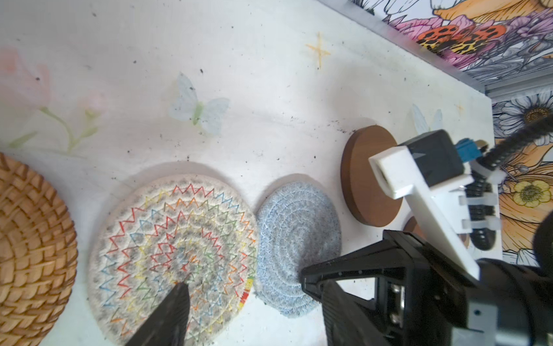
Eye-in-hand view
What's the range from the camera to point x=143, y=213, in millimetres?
About 126 millimetres.
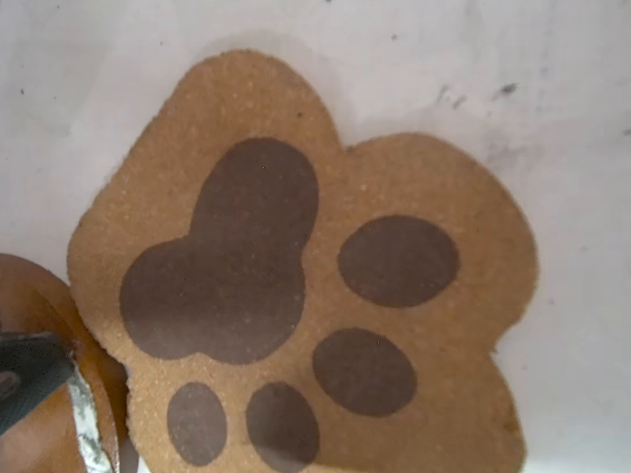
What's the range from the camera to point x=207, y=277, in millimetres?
About 101 millimetres.
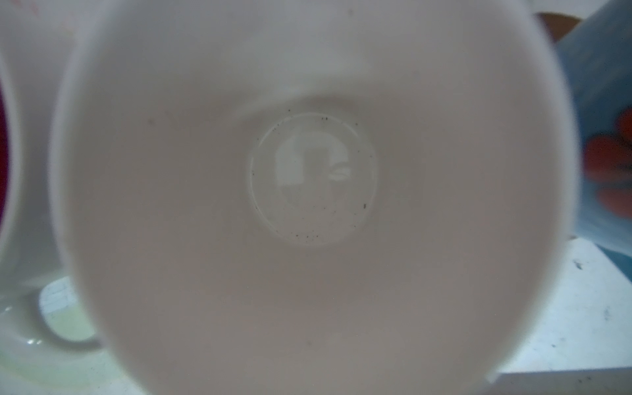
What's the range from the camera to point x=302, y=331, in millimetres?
About 75 millimetres.
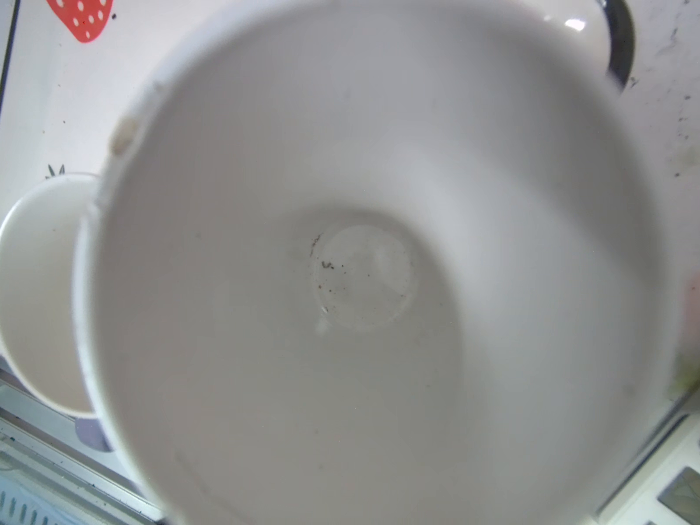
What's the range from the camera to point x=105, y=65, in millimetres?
About 202 millimetres.
